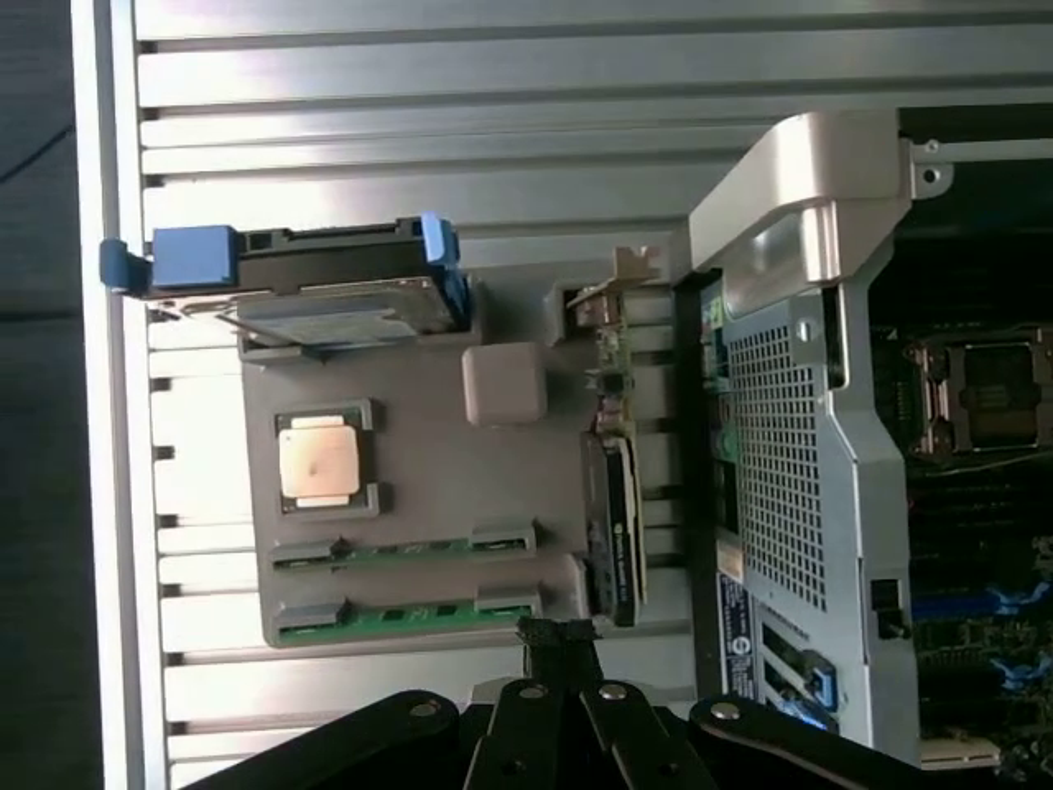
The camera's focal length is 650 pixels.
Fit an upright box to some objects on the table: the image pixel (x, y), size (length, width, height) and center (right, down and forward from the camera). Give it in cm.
1. metal computer case: [798, 232], [22.0, 8.3, 16.9], [11.0, 2.0, 29.7] cm

